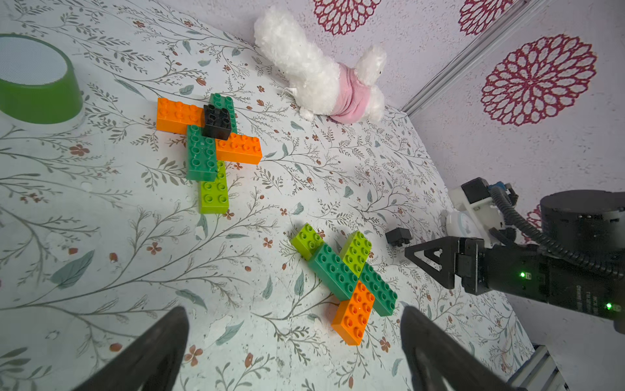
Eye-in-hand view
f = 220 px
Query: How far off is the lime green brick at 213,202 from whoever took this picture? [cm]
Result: That's 26.1 cm.
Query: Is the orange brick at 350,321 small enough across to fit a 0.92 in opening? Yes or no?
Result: no
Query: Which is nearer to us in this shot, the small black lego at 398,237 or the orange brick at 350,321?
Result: Looks like the orange brick.
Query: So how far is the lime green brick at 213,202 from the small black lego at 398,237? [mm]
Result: My estimate is 332 mm.
